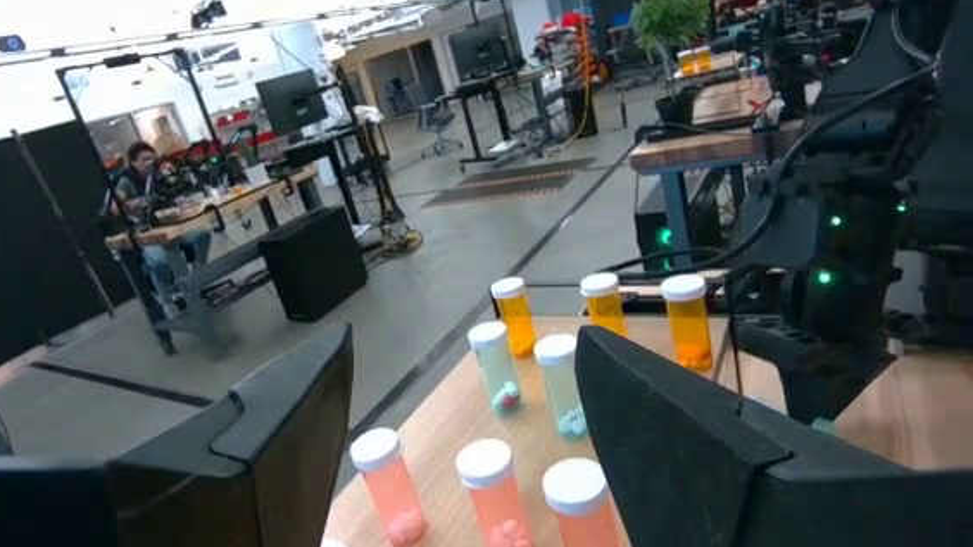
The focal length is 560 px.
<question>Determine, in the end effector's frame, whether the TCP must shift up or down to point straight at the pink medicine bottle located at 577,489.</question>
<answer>down</answer>
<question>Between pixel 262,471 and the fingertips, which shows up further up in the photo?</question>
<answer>the fingertips</answer>
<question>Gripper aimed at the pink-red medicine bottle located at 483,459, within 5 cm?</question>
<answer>no</answer>
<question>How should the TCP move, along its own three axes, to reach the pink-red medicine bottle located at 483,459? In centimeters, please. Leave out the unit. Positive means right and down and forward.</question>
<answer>[1.7, 12.3, 11.5]</answer>
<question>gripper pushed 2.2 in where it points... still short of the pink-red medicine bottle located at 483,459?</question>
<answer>yes</answer>
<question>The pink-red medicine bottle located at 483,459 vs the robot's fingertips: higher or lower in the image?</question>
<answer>lower</answer>
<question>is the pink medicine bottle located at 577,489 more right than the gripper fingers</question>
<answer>yes</answer>
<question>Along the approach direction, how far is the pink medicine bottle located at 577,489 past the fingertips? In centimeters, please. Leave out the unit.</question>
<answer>8.7</answer>
